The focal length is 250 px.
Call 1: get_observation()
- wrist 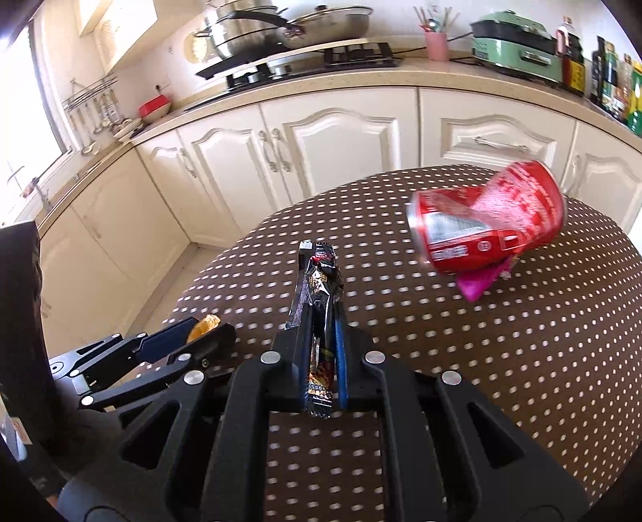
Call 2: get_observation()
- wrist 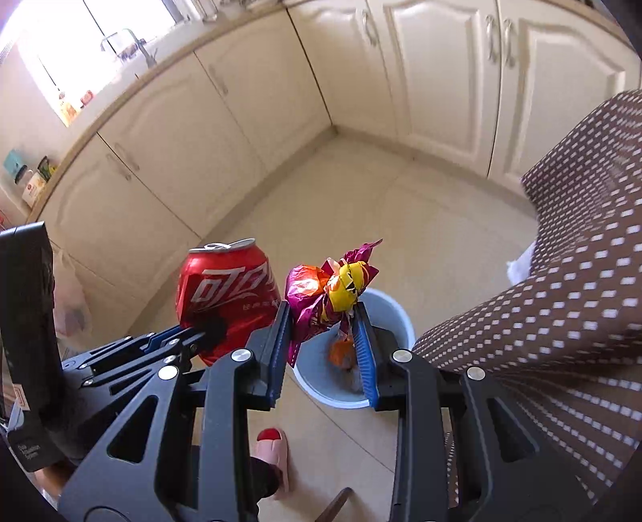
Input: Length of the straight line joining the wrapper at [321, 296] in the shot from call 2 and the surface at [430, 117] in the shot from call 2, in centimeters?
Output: approx. 87.9 centimetres
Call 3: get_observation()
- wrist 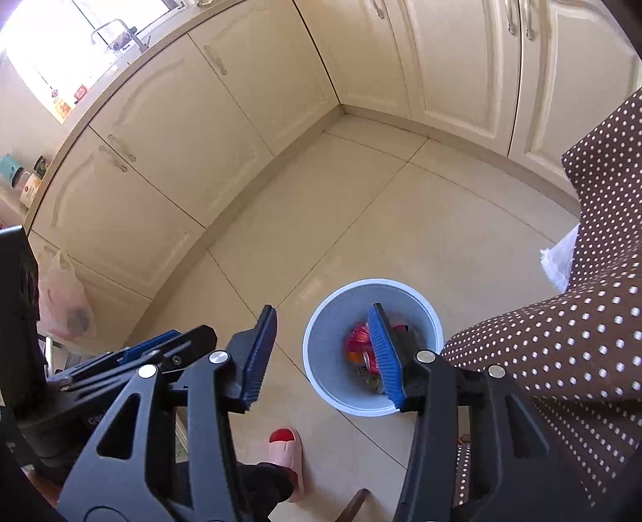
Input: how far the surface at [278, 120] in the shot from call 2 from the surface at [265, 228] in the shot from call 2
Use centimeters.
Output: approx. 48.3 centimetres
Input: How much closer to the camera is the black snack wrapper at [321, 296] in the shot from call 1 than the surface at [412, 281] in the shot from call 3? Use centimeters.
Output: 55.1 centimetres
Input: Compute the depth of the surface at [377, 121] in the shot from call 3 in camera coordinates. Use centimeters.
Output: approx. 104.0 centimetres
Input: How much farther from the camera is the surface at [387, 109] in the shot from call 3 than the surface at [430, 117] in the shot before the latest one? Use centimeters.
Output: 17.2 centimetres
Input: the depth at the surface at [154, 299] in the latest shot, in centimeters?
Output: approx. 93.5 centimetres
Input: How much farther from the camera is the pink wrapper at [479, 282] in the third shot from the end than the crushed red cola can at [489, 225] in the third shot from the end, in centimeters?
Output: approx. 2.1 centimetres
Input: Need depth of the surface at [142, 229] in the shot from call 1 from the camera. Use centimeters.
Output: approx. 102.6 centimetres
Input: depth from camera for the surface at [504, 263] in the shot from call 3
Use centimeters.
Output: approx. 58.5 centimetres
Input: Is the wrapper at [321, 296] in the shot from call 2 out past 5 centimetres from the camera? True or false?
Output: true
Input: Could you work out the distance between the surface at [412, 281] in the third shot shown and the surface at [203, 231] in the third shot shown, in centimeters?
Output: approx. 83.8 centimetres
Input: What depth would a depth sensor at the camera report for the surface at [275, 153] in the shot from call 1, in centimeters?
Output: approx. 69.3 centimetres
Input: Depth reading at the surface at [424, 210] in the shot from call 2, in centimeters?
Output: approx. 85.7 centimetres
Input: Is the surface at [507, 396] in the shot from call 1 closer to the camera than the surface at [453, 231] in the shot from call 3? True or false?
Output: true
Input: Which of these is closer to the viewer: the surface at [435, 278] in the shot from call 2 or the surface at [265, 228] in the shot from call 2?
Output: the surface at [435, 278] in the shot from call 2
